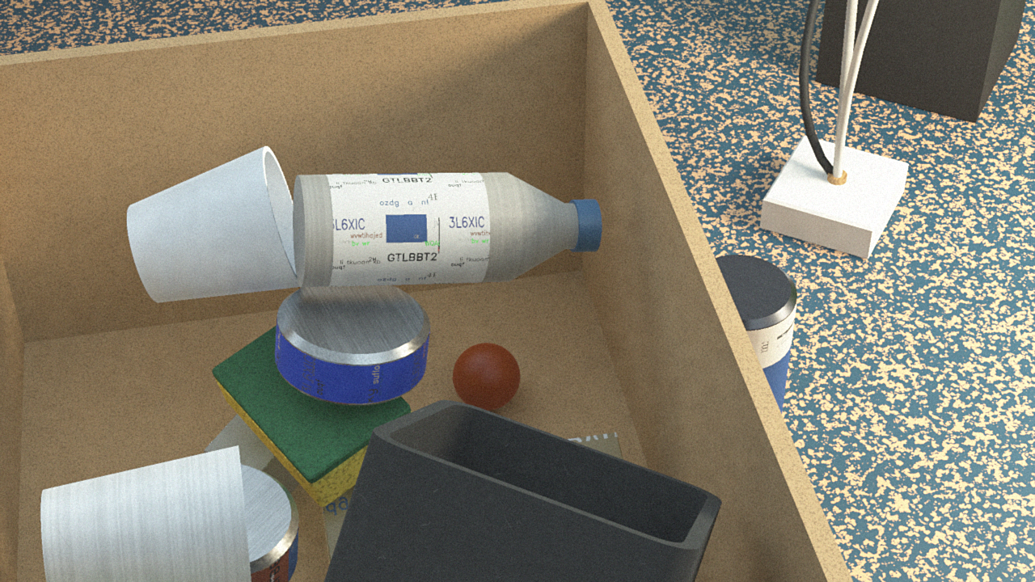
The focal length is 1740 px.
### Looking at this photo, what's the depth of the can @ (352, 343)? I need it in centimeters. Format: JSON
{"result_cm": 94.3}

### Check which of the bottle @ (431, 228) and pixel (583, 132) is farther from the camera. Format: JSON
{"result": "pixel (583, 132)"}

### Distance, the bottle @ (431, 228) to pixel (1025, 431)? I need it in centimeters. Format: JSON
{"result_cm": 41.6}

